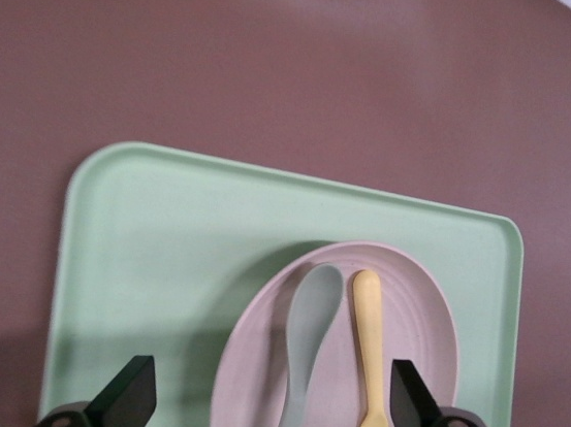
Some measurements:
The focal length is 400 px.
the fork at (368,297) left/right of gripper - Right.
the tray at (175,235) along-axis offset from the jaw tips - 7 centimeters.
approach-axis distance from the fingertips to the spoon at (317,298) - 9 centimeters.
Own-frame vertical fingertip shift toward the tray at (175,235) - Up.
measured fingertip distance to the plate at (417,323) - 16 centimeters.
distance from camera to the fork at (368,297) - 27 centimeters.
